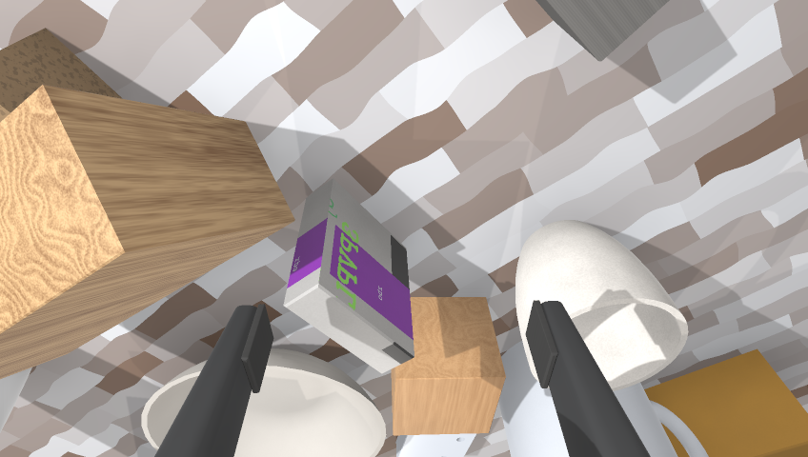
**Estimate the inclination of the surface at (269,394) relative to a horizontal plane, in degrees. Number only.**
0

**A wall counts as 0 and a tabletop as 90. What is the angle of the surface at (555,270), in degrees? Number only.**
5

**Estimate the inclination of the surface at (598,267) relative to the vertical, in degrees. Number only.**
3

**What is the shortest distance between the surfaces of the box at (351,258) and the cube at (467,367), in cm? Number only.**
2.7

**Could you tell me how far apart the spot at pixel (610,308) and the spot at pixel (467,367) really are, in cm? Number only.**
8.1

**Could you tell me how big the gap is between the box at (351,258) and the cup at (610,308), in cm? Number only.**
5.0

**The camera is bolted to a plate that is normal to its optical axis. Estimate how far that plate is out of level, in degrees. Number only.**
39

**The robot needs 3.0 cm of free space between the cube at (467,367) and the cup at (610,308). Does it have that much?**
no

